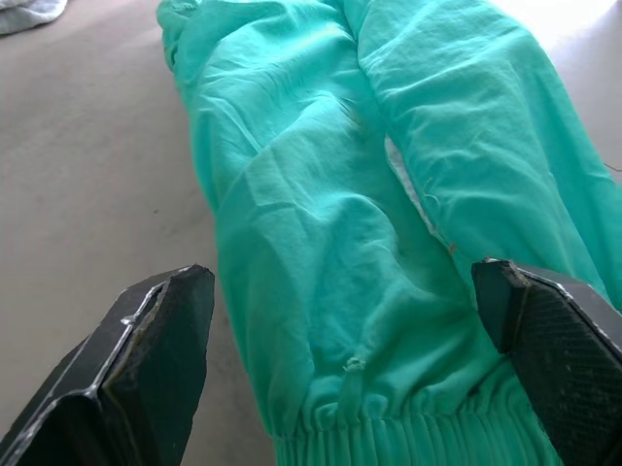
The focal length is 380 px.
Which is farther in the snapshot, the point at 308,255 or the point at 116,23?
the point at 116,23

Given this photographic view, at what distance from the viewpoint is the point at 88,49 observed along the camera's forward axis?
1.080 ft

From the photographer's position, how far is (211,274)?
9.3 centimetres

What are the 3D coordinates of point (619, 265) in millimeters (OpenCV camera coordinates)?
(90, 10, 110)

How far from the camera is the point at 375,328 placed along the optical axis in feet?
0.32

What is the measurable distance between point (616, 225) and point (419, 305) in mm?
68

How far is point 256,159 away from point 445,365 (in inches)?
3.21

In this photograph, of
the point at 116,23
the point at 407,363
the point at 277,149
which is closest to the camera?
the point at 407,363

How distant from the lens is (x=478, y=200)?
108 mm

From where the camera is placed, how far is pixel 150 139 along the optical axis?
242mm

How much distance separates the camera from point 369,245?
0.11m

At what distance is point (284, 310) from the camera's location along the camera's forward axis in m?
0.09

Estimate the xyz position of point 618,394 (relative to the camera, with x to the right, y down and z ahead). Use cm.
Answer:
(4.7, 2.5, 5.8)

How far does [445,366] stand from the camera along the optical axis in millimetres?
95

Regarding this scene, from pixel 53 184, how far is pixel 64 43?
19.5 cm

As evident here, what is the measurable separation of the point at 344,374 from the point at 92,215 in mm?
178

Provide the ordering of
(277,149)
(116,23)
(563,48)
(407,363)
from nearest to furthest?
(407,363) < (277,149) < (563,48) < (116,23)

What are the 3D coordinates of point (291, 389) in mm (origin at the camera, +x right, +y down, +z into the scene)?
(-5, 37, 87)

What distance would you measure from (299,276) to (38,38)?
402mm

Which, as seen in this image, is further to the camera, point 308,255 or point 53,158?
point 53,158

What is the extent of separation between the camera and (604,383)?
60mm

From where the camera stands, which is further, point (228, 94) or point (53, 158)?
point (53, 158)

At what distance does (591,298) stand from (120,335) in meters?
0.09
